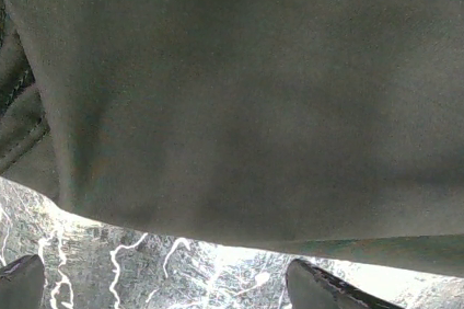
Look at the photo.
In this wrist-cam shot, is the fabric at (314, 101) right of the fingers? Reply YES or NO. YES
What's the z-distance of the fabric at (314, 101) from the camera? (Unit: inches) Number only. 5.9
